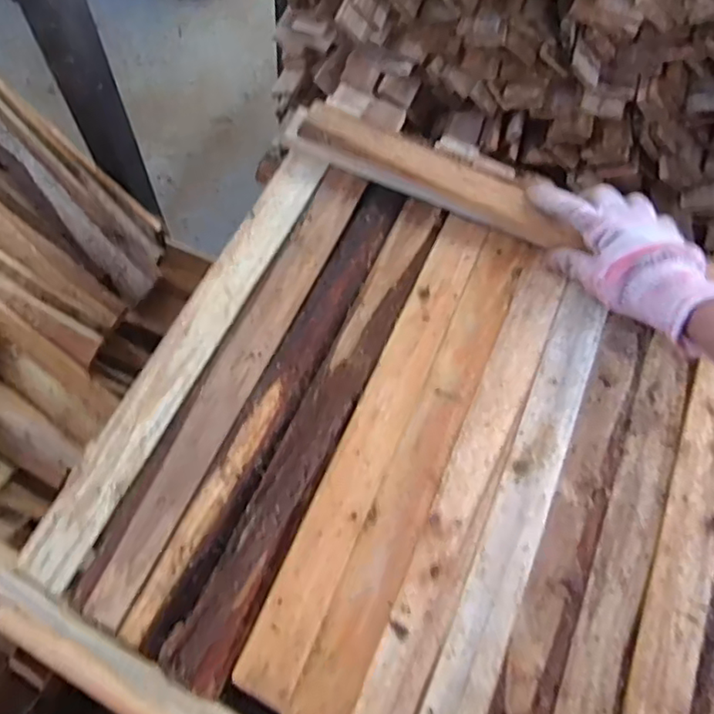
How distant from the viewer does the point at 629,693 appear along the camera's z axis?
1.604 feet

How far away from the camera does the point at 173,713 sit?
0.454 m

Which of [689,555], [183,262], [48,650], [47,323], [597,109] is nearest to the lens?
[48,650]

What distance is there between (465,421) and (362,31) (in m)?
0.847

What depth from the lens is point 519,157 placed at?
1.261 meters

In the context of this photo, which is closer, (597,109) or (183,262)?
(183,262)

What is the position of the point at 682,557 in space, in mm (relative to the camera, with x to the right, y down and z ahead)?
(239, 139, 516)

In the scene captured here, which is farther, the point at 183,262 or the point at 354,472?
the point at 183,262

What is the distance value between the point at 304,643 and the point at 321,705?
37 mm

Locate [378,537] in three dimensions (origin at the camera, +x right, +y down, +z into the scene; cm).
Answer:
(1.3, 12.7, 49.8)

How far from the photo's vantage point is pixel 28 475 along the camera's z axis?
75.6 cm

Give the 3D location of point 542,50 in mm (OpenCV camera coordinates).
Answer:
(344, -573, 1083)

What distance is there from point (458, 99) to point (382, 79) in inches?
6.42

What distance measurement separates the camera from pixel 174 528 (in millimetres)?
481

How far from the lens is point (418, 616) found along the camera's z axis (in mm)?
487

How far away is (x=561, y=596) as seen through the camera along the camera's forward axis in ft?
1.648

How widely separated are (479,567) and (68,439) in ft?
1.611

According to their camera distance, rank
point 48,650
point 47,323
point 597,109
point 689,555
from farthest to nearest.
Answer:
point 597,109, point 47,323, point 689,555, point 48,650

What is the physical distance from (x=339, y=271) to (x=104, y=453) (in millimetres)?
245

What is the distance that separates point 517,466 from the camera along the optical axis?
526 millimetres

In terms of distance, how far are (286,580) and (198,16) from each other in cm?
232.9

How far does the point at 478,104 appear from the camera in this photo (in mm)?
1227

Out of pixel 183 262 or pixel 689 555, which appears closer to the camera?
pixel 689 555
